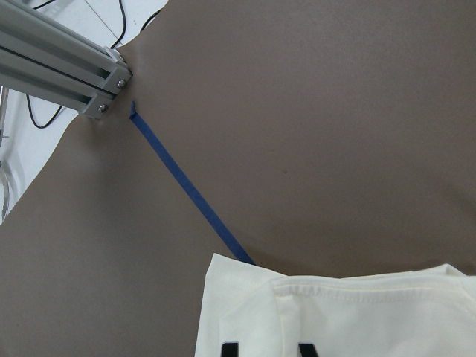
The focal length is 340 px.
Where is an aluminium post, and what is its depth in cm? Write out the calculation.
Pixel: (59, 62)
Edge pixels: (36, 97), (70, 30)
Span in the image = sqrt((70 - 36)^2 + (97 - 30)^2) = 75 px
True span ≈ 6.6 cm
Distance from the camera = focal length * true span / span in the image = 340 * 6.6 / 75 = 29.9 cm
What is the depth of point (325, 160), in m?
0.263
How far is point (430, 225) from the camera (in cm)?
22.8
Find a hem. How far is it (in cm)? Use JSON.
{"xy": [357, 286], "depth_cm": 23.2}
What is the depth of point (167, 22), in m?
0.345
